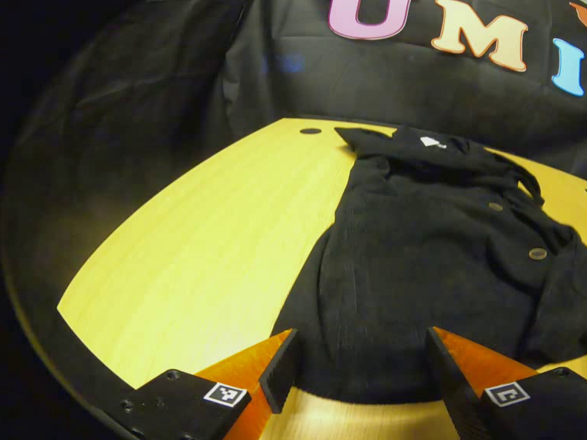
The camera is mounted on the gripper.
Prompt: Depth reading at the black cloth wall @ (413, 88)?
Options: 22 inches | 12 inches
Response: 22 inches

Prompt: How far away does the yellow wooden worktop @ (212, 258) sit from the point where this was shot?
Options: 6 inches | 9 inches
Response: 9 inches

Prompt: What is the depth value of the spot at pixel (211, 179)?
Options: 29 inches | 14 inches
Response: 14 inches

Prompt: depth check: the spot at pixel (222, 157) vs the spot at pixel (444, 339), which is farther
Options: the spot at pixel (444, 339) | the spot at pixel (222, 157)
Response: the spot at pixel (222, 157)

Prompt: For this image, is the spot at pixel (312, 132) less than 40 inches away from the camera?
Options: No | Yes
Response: Yes

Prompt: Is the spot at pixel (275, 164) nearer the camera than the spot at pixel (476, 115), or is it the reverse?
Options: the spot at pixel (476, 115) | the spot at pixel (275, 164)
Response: the spot at pixel (275, 164)

